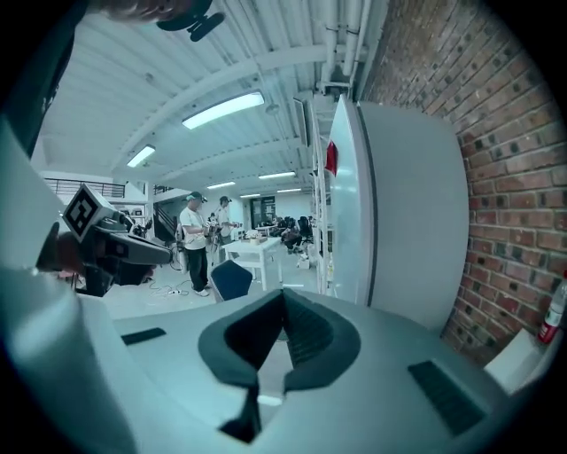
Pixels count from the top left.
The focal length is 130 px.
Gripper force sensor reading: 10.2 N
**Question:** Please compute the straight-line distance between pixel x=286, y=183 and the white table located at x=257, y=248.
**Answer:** 3.20m

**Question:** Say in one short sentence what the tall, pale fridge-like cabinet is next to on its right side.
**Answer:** It is next to a brick wall.

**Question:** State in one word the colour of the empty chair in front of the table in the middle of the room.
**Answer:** Blue

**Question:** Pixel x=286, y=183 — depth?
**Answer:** 4.28m

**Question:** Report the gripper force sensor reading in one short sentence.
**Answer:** The gripper force sensor reads 10.2 N.

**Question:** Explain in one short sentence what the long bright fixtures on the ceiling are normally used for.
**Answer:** They are used to light up the room.

